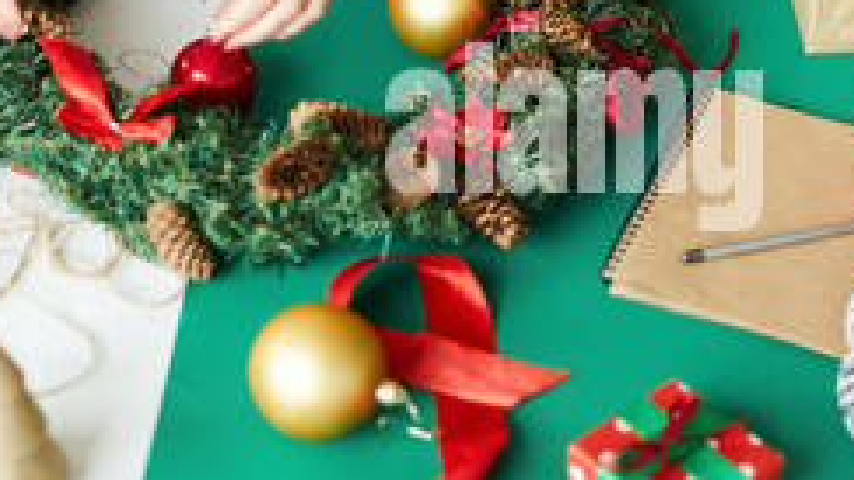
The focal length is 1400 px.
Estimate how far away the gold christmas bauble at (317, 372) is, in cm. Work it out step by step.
Edge pixels: (246, 371), (387, 371)
True span ≈ 8.6 cm
Span in the image = 387 − 246 = 141 px
Depth = focal length × true span / span in the image = 1400 × 8.6 / 141 = 85.4 cm
